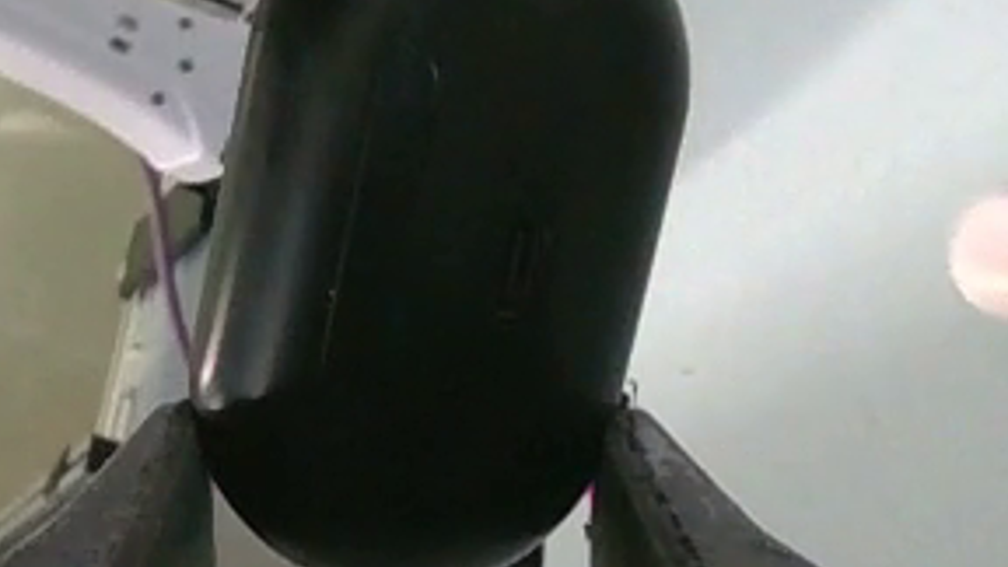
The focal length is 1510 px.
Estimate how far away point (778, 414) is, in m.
0.510
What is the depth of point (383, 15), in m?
0.125
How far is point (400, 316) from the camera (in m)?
0.129
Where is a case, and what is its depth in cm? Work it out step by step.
Location: (446, 208)
Opposite edges: (223, 179), (648, 266)
Size in pixels = √((648 - 223)² + (266 - 179)²) = 434 px
Physical size ≈ 3.8 cm
Distance = focal length · physical size / size in pixels = 1510 · 3.8 / 434 = 13.2 cm
